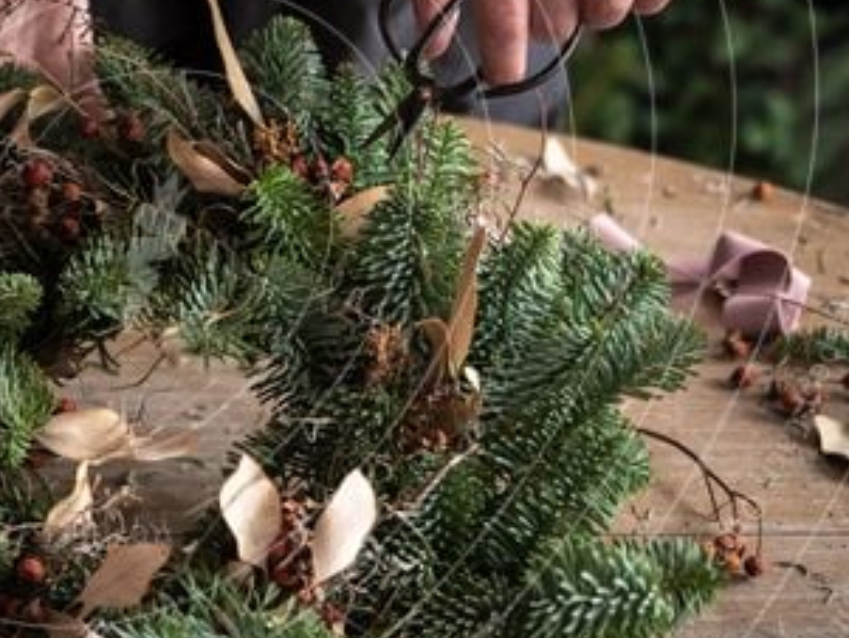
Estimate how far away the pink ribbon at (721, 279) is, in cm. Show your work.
Opposite edges: (585, 223), (807, 308)
Physical span ~ 11.1 cm
Span in pixels = sqrt((807 - 585)**2 + (308 - 223)**2) = 238 px
Focal length ~ 1960 px
Distance from the camera = focal length * physical span / span in pixels = 1960 * 11.1 / 238 = 91.4 cm
